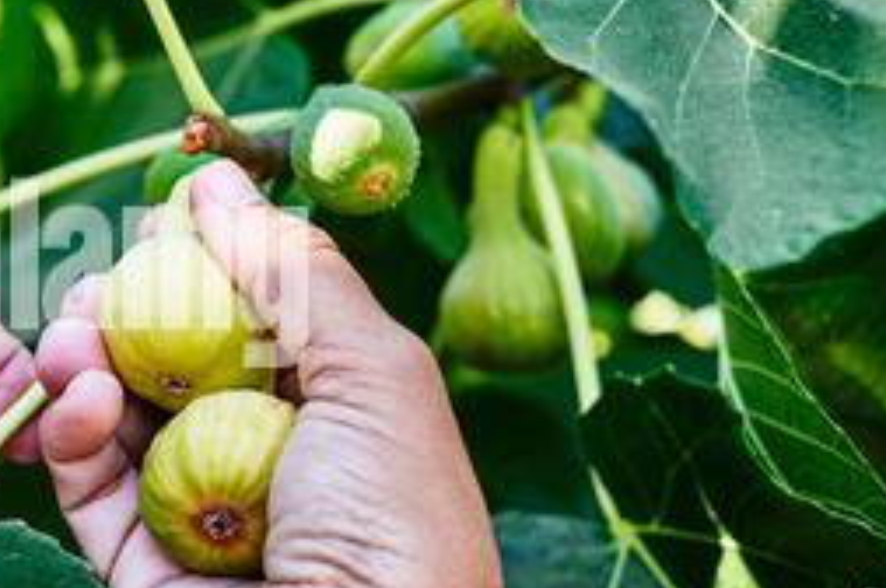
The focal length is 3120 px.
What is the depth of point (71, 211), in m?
0.950
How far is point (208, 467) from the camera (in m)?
0.776
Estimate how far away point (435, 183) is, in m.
0.977
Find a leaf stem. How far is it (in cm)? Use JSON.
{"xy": [593, 386], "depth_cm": 86.7}
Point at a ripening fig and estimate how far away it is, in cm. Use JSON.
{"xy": [502, 274], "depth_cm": 91.8}
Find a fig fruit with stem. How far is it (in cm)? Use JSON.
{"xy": [180, 316], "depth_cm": 78.2}
